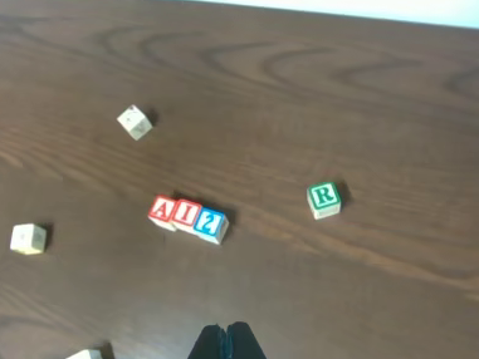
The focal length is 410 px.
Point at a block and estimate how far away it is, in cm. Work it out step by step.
Position in the image: (322, 193)
Edges: (319, 183), (328, 215)
Apparent size = √((328 - 319)² + (215 - 183)²) = 33 px
Actual size ≈ 3.7 cm
Depth = focal length × actual size / apparent size = 410 × 3.7 / 33 = 46.0 cm
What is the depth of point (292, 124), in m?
0.531
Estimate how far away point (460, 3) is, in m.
0.511
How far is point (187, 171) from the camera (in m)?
0.539
